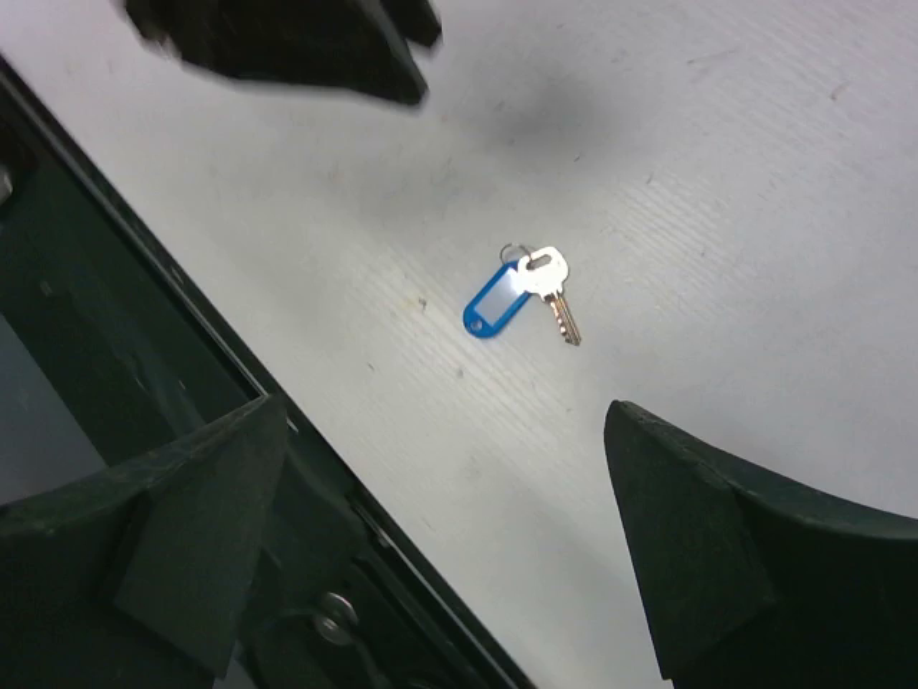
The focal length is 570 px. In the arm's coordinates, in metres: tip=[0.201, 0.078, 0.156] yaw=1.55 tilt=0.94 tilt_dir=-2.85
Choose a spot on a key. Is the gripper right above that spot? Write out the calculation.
Key: pixel (542, 269)
Spot straight below the gripper: (563, 380)
Gap right in the picture ≈ -0.011 m
Gap up in the picture ≈ 0.059 m
Picture right, in the arm's axes = (cos(yaw), sin(yaw)) = (cos(1.55), sin(1.55)) = (0.021, 1.000)
Picture up, in the arm's axes = (-sin(yaw), cos(yaw)) = (-1.000, 0.021)
Move = gap right × picture right + gap up × picture up = -0.011 × (0.021, 1.000) + 0.059 × (-1.000, 0.021) = (-0.059, -0.010) m
Target = tip + move = (0.201, 0.078) + (-0.059, -0.010) = (0.142, 0.068) m
Length of the move = √((-0.059)² + (-0.010)²) = 0.060 m
Lined up (within 0.02 m)? 0.060 ≥ 0.02, so no
